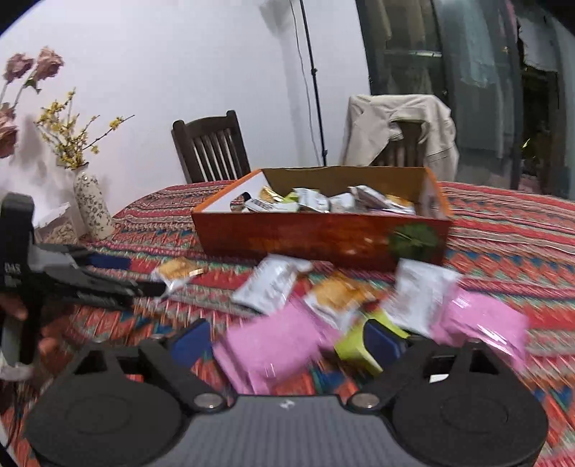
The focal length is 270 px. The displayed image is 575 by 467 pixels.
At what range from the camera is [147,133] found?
73.8cm

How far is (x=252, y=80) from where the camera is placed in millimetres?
1257

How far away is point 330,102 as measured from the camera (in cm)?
159.5

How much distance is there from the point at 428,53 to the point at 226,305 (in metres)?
2.350

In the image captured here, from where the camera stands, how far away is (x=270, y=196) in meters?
0.491

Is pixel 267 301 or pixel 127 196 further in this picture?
pixel 127 196

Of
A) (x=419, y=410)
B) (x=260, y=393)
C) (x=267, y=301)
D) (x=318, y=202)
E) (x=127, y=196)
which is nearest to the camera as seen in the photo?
(x=419, y=410)

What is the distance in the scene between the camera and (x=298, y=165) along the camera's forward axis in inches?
77.62

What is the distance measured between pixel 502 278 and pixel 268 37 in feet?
6.206

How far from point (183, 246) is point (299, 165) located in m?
1.728

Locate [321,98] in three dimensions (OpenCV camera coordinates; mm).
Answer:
(230, -1120, 1601)

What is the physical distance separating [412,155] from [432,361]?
1241 millimetres

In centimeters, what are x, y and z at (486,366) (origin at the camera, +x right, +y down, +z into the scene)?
(6.6, 3.6, 6.5)

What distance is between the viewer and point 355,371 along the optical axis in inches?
7.46

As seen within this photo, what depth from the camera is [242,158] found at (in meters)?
1.185

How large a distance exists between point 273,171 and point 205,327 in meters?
0.438

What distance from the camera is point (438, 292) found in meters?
0.214

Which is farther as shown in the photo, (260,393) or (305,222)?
(305,222)

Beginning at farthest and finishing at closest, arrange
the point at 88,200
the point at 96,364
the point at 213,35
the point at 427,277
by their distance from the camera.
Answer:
the point at 213,35 > the point at 88,200 > the point at 427,277 > the point at 96,364

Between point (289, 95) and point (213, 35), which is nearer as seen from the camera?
point (213, 35)

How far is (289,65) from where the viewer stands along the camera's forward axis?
154.9 cm

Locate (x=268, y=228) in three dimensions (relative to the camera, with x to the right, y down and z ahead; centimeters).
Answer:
(-2.3, -3.7, 31.3)

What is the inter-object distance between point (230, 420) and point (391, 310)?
199 millimetres
